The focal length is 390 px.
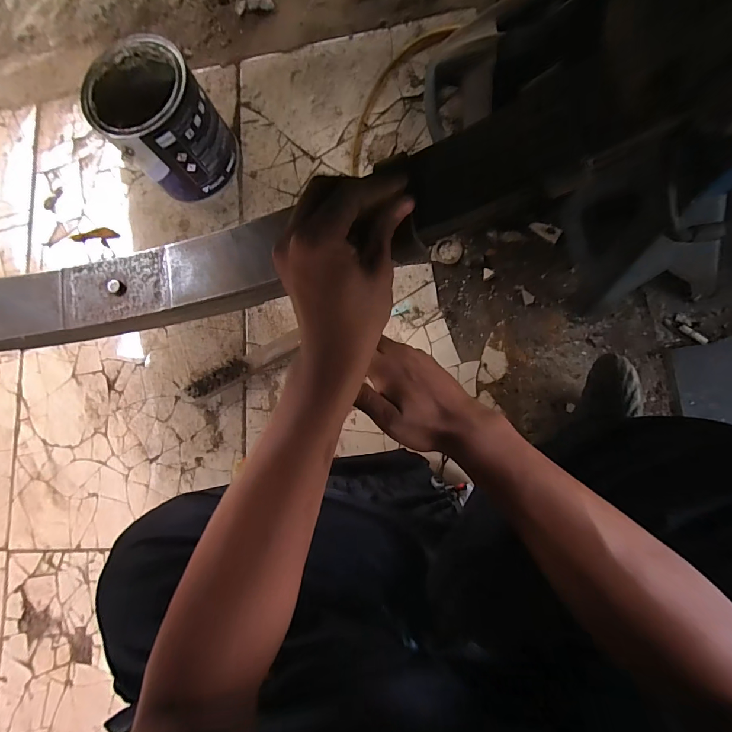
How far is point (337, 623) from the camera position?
36.2cm

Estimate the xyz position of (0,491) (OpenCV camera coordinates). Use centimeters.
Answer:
(-56.2, 19.4, 59.6)

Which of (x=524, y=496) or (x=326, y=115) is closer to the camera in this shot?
(x=524, y=496)

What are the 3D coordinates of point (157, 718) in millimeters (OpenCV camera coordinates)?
(-123, 207, 228)

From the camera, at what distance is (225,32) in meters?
0.644

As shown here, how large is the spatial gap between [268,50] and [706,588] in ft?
2.807

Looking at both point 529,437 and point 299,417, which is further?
point 529,437

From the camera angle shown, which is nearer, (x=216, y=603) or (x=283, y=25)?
(x=216, y=603)

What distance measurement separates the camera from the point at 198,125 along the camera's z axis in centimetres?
51.7

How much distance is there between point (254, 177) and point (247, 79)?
0.171 meters

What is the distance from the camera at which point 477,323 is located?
562mm

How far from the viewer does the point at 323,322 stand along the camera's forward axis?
0.251 metres

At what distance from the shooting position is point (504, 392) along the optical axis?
54.1 centimetres

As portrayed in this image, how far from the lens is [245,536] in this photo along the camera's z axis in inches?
9.85

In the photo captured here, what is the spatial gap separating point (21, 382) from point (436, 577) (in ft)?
2.274

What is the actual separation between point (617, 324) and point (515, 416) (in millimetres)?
189

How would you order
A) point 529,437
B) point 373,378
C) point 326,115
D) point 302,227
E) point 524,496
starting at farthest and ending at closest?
point 326,115
point 529,437
point 373,378
point 524,496
point 302,227

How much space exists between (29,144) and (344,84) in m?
0.546

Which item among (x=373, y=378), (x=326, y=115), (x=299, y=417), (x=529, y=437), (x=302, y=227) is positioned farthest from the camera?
(x=326, y=115)

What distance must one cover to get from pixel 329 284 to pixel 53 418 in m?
0.608

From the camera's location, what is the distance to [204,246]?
1.132ft

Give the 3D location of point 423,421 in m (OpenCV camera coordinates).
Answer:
(0.049, 0.047, 0.330)

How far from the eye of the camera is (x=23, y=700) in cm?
54.2
